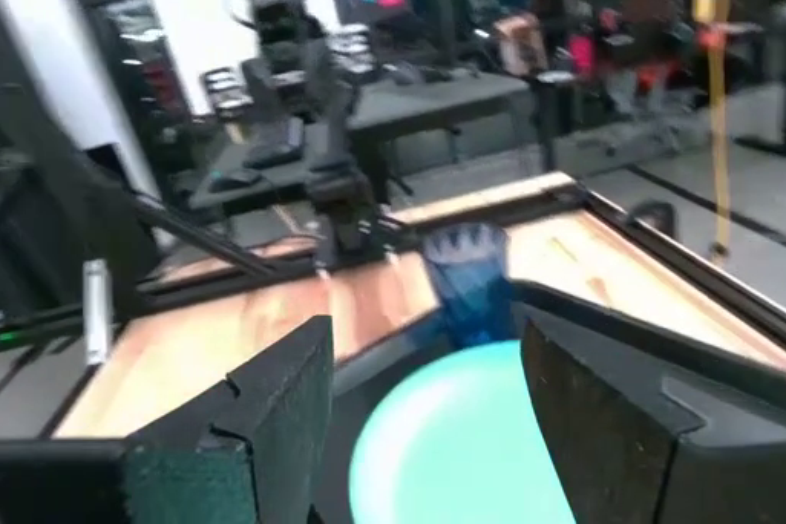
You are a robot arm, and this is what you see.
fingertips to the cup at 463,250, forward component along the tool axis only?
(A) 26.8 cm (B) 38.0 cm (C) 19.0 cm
B
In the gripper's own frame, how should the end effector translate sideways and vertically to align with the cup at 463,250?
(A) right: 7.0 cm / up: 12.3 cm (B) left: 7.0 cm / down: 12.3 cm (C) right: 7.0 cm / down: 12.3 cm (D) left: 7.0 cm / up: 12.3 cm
C
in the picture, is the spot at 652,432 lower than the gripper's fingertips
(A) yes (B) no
A
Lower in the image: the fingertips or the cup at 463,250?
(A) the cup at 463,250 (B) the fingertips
B
